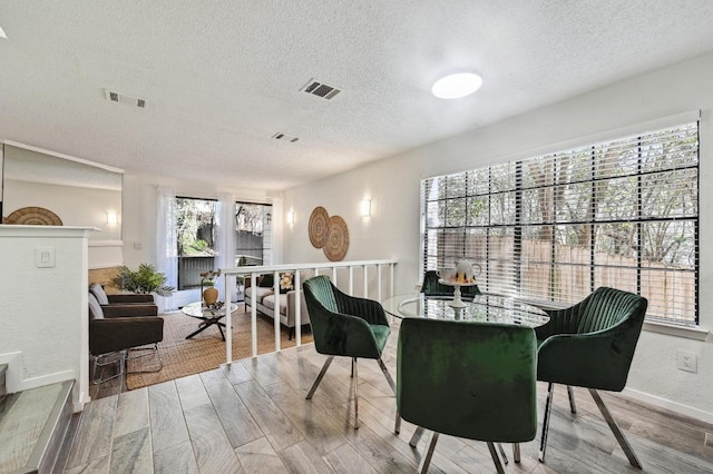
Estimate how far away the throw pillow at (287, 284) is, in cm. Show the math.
Endpoints: (285, 272), (285, 293)
True size ≈ 35.1 cm
Apparent size = 293 - 272 = 21 px
Focal length ≈ 300 px
Distance from the camera = focal length · true size / apparent size = 300 · 35.1 / 21 = 501.4 cm
